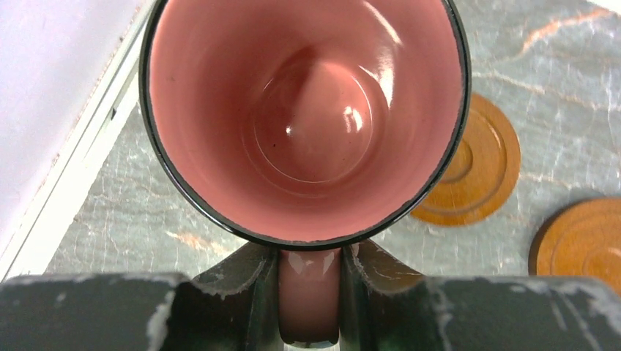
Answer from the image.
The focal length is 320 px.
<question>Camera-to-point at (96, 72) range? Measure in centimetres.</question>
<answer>31.1 centimeters.</answer>
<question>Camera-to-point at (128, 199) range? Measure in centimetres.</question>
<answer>27.7 centimeters.</answer>
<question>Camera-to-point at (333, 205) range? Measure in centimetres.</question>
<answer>10.8 centimeters.</answer>
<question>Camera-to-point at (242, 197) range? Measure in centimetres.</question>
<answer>9.9 centimeters.</answer>
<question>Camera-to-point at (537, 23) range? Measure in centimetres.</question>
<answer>25.8 centimeters.</answer>
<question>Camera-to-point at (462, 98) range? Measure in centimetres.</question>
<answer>8.1 centimeters.</answer>
